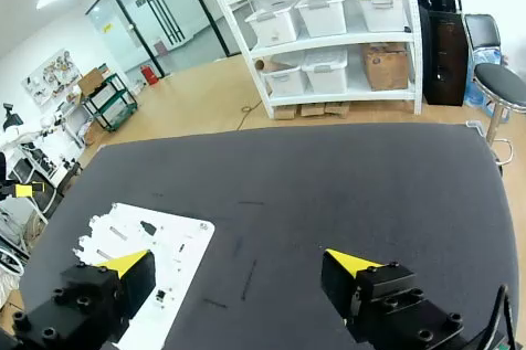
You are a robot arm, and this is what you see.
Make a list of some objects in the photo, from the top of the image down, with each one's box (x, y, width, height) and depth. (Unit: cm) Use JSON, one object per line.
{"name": "white plastic bin", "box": [245, 1, 52, 45], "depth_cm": 113.7}
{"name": "white metal shelf", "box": [250, 17, 164, 42], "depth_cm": 100.3}
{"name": "brown cardboard box", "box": [361, 42, 48, 49], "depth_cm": 107.9}
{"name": "white plastic bin", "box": [302, 47, 46, 47], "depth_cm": 124.4}
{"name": "white plastic bin", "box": [261, 52, 47, 45], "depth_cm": 141.5}
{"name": "brown cardboard box", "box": [77, 68, 27, 29], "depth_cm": 259.7}
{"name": "white metal shelf", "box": [270, 72, 145, 35], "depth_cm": 129.5}
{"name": "brown cardboard box", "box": [325, 102, 25, 16], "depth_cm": 139.8}
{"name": "brown cardboard box", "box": [301, 103, 24, 14], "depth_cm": 150.2}
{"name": "brown cardboard box", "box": [274, 105, 23, 15], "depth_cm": 163.1}
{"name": "brown cardboard box", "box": [83, 120, 23, 27], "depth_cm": 296.8}

